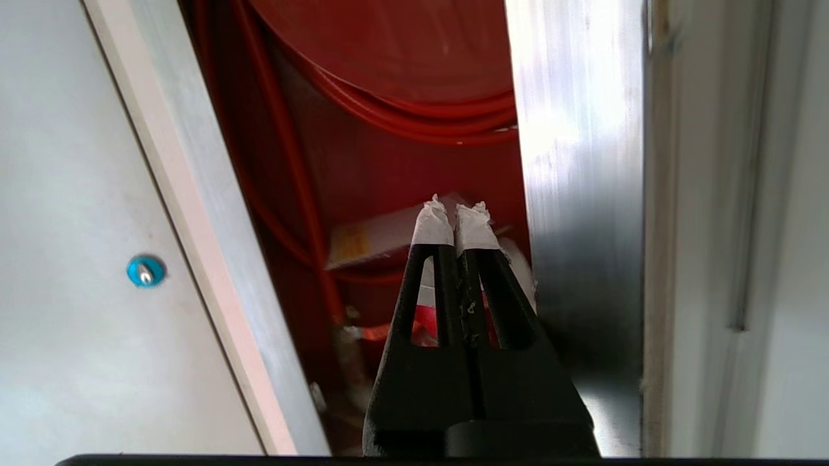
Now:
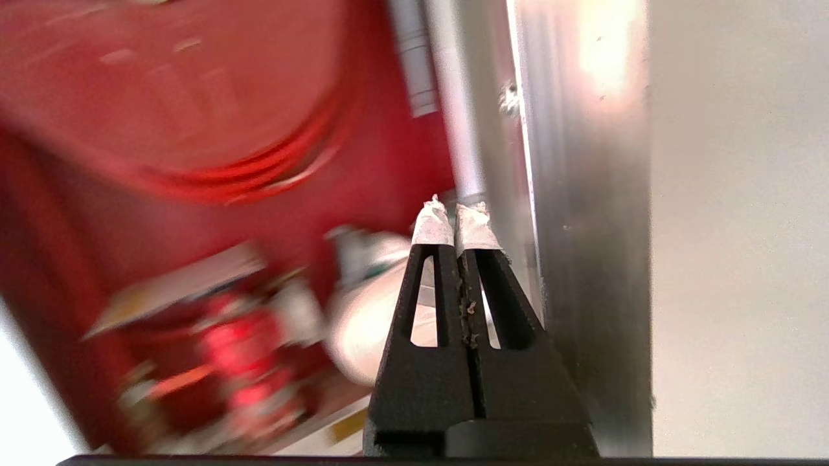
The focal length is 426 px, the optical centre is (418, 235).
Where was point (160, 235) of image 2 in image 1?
[379, 176]
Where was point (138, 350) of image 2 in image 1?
[350, 291]
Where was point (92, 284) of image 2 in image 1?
[319, 219]
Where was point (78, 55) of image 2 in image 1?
out of view
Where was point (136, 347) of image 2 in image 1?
[349, 288]
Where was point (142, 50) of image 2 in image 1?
out of view
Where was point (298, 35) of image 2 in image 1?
out of view
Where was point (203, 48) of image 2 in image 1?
out of view
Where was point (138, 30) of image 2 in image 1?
out of view
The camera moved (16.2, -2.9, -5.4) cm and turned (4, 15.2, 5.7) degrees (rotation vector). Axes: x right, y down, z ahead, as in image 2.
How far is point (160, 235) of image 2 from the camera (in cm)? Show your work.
Same point in image 1: (379, 176)
Lens distortion: small
Corrected for the turn = (379, 176) rotated by (-4, -15.2, -5.7) degrees = (256, 214)
Parallax in x = 256 − 160 = 96 px
Pixels from centre = 256 − 418 = -162 px
Depth = (focal length × move right − pixels from centre × move ahead) / parallax = (426 × 16.2 − (-162) × (-5.4)) / 96 = (6901.2 − 874.8) / 96 = 6026.4 / 96 = 62.8 cm
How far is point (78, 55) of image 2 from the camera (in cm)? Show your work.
Same point in image 1: out of view, so can't triangulate
Depth by eye ≈ 42.4 cm
